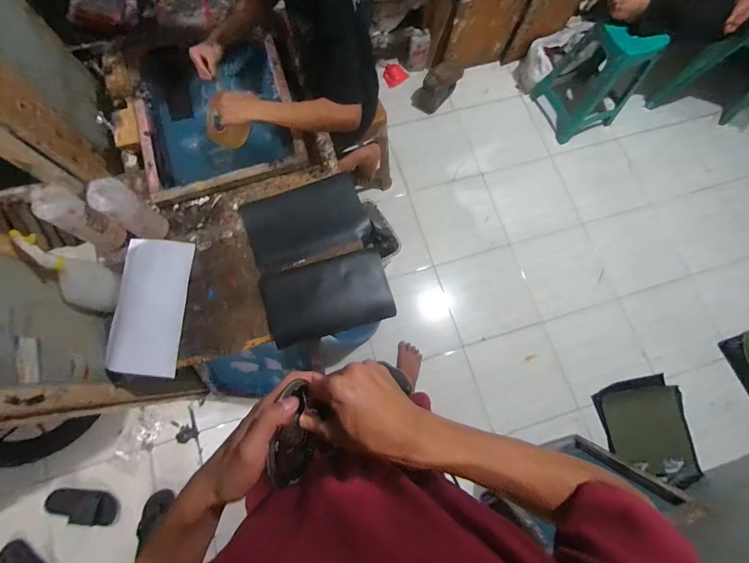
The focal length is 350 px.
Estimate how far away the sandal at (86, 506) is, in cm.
134.4
